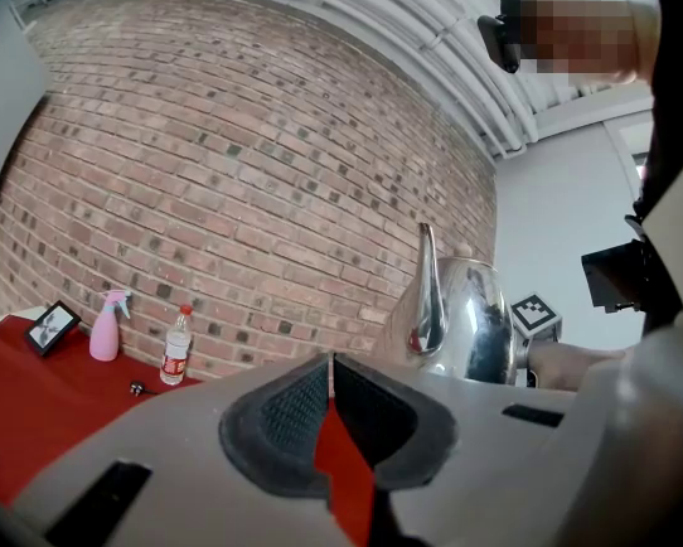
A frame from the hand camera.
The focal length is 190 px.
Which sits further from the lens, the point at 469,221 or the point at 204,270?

point at 469,221

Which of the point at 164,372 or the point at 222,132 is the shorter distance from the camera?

point at 164,372

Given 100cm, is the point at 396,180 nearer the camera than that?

yes

